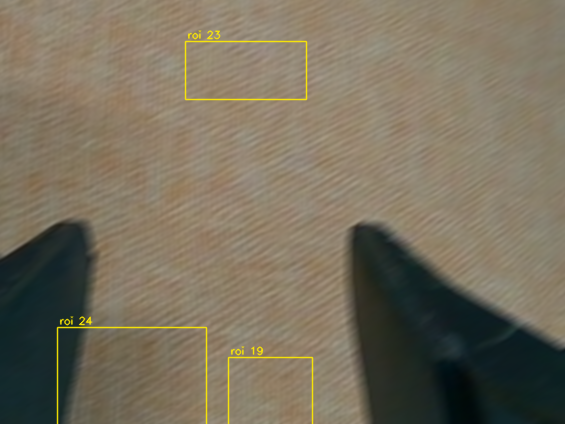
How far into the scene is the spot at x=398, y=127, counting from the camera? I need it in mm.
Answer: 251
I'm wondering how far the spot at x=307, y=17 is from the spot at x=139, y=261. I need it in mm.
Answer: 92
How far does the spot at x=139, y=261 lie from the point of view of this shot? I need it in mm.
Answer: 195
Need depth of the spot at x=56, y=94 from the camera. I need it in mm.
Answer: 192
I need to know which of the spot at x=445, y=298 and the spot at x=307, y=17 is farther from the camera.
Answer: spot at x=307, y=17
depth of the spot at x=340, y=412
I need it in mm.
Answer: 218
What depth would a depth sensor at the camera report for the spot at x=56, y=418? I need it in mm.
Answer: 128
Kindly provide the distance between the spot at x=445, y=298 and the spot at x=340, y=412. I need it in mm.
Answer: 119
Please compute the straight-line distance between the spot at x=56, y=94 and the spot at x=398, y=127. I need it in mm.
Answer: 108
